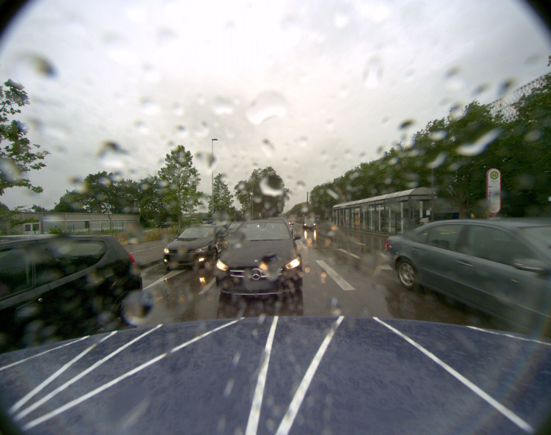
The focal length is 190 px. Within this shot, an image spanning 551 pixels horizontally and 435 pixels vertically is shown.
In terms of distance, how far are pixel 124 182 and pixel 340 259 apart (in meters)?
73.1

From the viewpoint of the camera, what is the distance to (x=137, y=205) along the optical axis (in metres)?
59.7

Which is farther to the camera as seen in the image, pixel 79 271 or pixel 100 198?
pixel 100 198

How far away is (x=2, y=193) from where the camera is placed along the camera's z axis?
684 centimetres

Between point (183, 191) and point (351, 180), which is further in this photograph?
point (351, 180)

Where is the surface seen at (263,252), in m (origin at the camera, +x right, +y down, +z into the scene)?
(-0.26, 0.67, 3.91)

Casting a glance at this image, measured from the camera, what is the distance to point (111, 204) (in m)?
65.4

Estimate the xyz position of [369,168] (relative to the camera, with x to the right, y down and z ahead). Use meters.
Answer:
(27.34, -15.04, 56.90)

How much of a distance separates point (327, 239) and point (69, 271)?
13.4 m

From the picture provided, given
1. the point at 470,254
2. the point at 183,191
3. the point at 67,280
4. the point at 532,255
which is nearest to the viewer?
the point at 67,280

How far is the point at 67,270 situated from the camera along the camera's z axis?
2.56 meters

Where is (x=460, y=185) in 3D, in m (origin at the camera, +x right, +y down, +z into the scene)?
(32.55, -5.96, 34.24)

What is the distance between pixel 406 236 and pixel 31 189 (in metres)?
13.1

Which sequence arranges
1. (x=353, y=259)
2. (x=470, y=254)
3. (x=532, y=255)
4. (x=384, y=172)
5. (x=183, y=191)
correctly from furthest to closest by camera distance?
(x=384, y=172), (x=183, y=191), (x=353, y=259), (x=470, y=254), (x=532, y=255)

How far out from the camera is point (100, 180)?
61.3 metres

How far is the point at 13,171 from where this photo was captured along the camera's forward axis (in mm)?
7260

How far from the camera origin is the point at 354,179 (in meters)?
58.6

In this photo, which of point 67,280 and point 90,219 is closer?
point 67,280

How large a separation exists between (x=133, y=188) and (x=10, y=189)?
6056 centimetres

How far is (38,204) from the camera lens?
61.4 m

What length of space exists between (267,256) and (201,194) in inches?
728

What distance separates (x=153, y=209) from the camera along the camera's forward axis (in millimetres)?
63761

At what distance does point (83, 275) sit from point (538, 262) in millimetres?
6780
